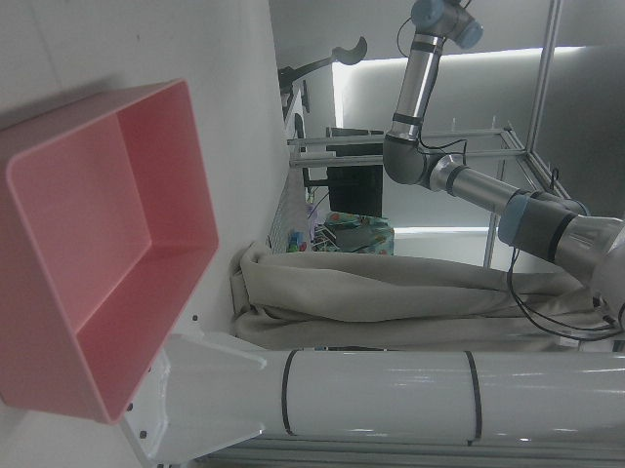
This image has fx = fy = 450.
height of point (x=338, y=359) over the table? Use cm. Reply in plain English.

Point (x=338, y=359) is 26.6 cm above the table.

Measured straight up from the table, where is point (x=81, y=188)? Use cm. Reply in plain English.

Measured up from the table, point (x=81, y=188) is at 0.0 cm.

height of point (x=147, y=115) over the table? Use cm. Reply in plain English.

Relative to the table, the height of point (x=147, y=115) is 4.2 cm.

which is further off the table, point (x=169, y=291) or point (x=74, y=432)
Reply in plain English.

Of point (x=169, y=291) and point (x=74, y=432), point (x=169, y=291) is higher.

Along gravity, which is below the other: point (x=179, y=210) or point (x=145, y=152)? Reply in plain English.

The one that's lower is point (x=145, y=152).

